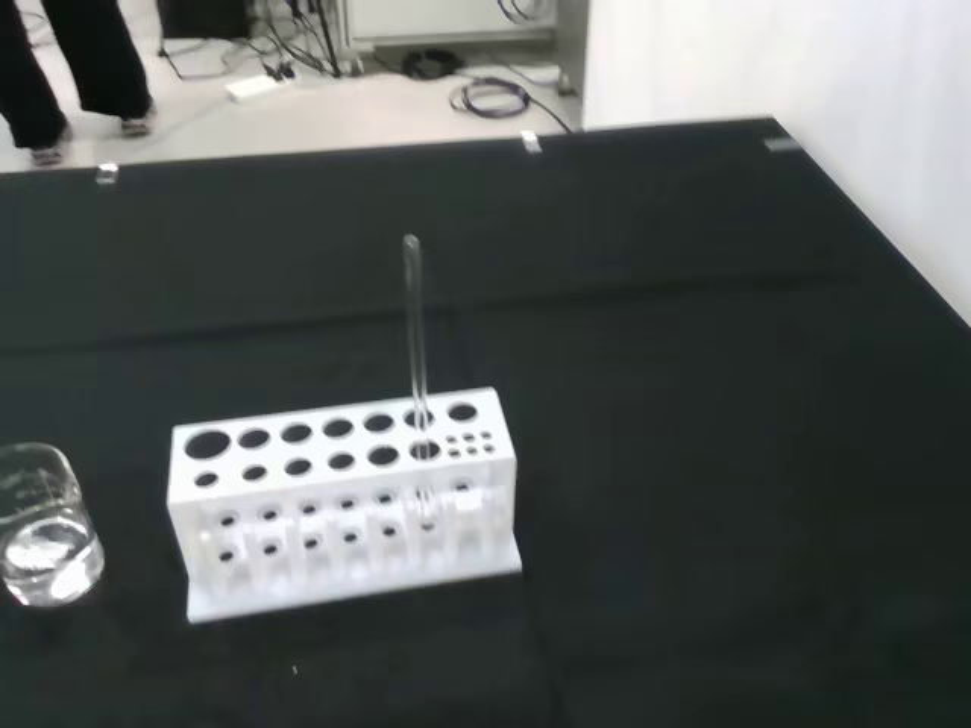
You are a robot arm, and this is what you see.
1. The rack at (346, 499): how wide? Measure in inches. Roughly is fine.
5
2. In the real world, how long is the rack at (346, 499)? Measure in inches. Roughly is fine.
9
